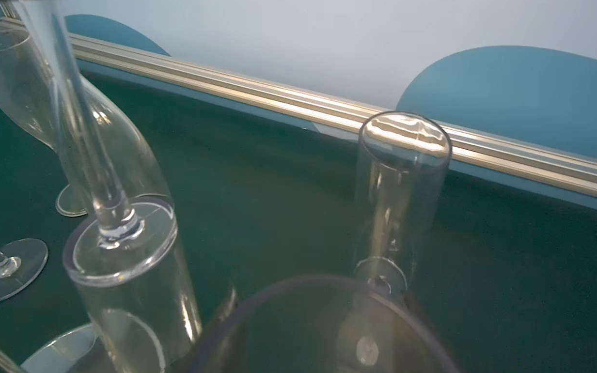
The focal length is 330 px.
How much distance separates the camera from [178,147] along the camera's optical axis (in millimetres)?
522

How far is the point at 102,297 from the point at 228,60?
45.9cm

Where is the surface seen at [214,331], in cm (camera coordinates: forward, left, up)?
(8.6, 2.0, -3.1)

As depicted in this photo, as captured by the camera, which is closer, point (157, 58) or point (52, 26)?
point (52, 26)

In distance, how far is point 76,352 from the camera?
323 mm

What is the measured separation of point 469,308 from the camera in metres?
0.357

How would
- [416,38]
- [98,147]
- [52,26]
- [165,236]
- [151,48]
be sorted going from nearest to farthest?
[52,26] → [98,147] → [165,236] → [416,38] → [151,48]

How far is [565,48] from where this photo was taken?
32.9 centimetres

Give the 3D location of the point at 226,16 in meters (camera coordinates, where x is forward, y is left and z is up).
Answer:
(0.472, 0.111, 0.247)

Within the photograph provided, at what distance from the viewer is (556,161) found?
37.8 cm

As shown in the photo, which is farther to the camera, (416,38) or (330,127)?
(330,127)

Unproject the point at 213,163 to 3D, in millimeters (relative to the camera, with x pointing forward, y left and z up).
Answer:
(497, 127, 37)

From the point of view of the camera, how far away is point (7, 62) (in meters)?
0.304

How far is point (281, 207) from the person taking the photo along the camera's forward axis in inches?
17.50

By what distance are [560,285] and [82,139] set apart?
0.456m

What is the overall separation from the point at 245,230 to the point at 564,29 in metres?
0.419

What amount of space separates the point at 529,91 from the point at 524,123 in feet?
0.148

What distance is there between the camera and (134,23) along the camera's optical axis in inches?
22.03

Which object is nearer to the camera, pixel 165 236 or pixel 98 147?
pixel 98 147

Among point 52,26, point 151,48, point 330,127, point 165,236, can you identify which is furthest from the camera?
point 151,48

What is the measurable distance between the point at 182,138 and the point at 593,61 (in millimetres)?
555

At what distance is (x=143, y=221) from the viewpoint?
0.148 metres
